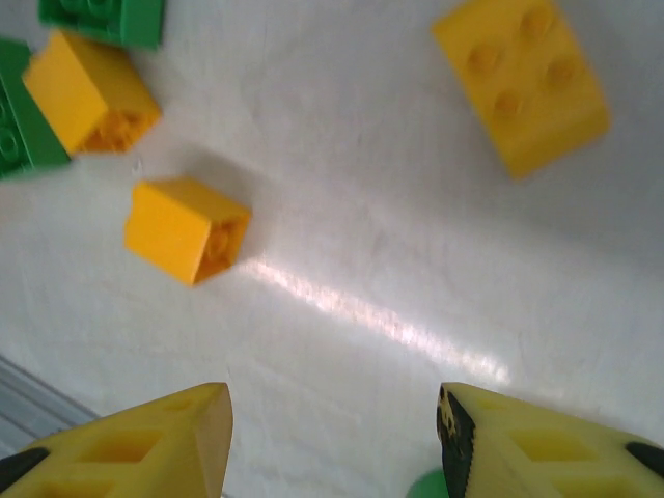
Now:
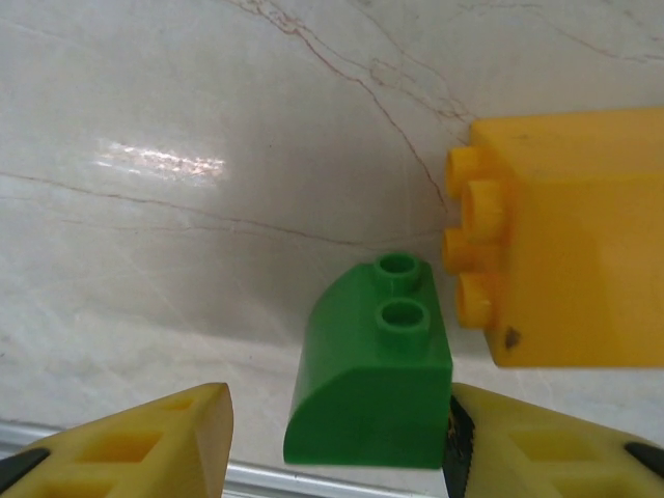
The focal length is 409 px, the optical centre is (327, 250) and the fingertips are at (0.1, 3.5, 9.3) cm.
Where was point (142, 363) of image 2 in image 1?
[305, 478]
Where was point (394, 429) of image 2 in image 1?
out of view
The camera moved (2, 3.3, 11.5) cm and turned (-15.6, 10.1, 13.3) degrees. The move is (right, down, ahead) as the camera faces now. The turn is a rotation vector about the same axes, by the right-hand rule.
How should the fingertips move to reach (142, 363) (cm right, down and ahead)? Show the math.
Same point in image 1: (305, 478)
Lens distortion: small
With the camera's turn undone = (305, 478) rotated by (15.6, -10.1, -13.3) degrees = (274, 358)
Disparity in x = 274 - 142 = 132 px
Pixels from centre = 274 - 327 = -53 px
Depth = (focal length * move right - pixels from centre * move ahead) / disparity = (409 * 2 - (-53) * 11.5) / 132 = (818 - (-609.5)) / 132 = 1427.5 / 132 = 10.8 cm
Right of the camera = (x - centre x) * depth / focal length = (142 - 327) * 10.8 / 409 = -4.9 cm
Down from the camera = (y - centre y) * depth / focal length = (363 - 250) * 10.8 / 409 = 3.0 cm
Offset = (right, down, depth) - fingertips = (-4.9, 3.0, 10.8) - (0.1, 3.5, 9.3) = (-5.0, -0.5, 1.5) cm
Would closing now pinch that exact spot? no
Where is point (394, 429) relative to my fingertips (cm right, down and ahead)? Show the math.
Same point in image 1: out of view, so can't triangulate
Depth ≈ 7.5 cm
Right of the camera = (x - centre x) * depth / focal length = (394 - 327) * 7.5 / 409 = 1.2 cm
Down from the camera = (y - centre y) * depth / focal length = (429 - 250) * 7.5 / 409 = 3.3 cm
Offset = (right, down, depth) - fingertips = (1.2, 3.3, 7.5) - (0.1, 3.5, 9.3) = (1.1, -0.2, -1.8) cm
Would closing now pinch that exact spot? yes
